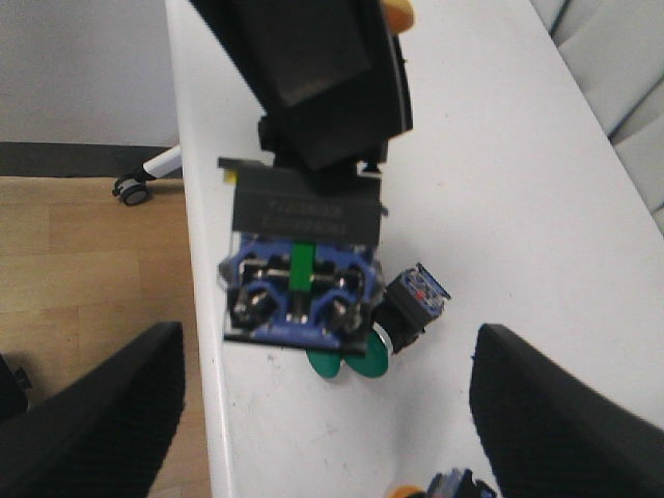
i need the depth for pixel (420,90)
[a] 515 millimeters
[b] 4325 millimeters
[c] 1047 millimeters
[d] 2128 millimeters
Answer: [a] 515 millimeters
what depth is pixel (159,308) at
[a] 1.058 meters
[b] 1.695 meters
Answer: [a] 1.058 meters
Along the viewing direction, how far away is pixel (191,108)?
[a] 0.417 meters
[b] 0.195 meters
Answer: [a] 0.417 meters
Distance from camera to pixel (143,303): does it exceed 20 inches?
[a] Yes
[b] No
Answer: [a] Yes
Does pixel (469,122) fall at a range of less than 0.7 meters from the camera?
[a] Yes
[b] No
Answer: [a] Yes
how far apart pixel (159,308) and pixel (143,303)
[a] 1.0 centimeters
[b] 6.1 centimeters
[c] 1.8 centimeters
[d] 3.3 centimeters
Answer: [d] 3.3 centimeters
